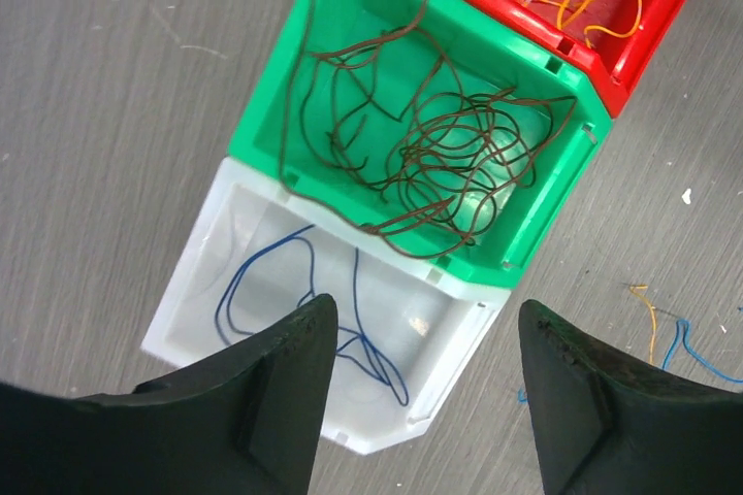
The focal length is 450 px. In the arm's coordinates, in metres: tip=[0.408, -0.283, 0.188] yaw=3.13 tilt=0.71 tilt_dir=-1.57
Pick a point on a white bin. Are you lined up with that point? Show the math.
White bin: pixel (428, 314)
Spot straight below the gripper: (430, 256)
Error right in the picture ≈ -0.002 m
Error up in the picture ≈ -0.057 m
Picture right, in the arm's axes = (cos(yaw), sin(yaw)) = (cos(3.13), sin(3.13)) = (-1.000, 0.012)
Picture up, in the arm's axes = (-sin(yaw), cos(yaw)) = (-0.012, -1.000)
Move = error right × picture right + error up × picture up = -0.002 × (-1.000, 0.012) + (-0.057) × (-0.012, -1.000) = (0.003, 0.057) m
Target = tip + move = (0.408, -0.283) + (0.003, 0.057) = (0.411, -0.226) m
Length of the move = √(0.003² + 0.057²) = 0.057 m
Lined up (within 0.02 m)? 0.057 ≥ 0.02, so no
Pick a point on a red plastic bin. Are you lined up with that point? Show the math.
Red plastic bin: pixel (617, 56)
Spot straight below the gripper: (430, 256)
Error right in the picture ≈ 0.106 m
Error up in the picture ≈ 0.109 m
Picture right, in the arm's axes = (cos(yaw), sin(yaw)) = (cos(3.13), sin(3.13)) = (-1.000, 0.012)
Picture up, in the arm's axes = (-sin(yaw), cos(yaw)) = (-0.012, -1.000)
Move = error right × picture right + error up × picture up = 0.106 × (-1.000, 0.012) + 0.109 × (-0.012, -1.000) = (-0.107, -0.108) m
Target = tip + move = (0.408, -0.283) + (-0.107, -0.108) = (0.301, -0.391) m
Length of the move = √((-0.107)² + (-0.108)²) = 0.152 m
Lined up (within 0.02 m)? 0.152 ≥ 0.02, so no
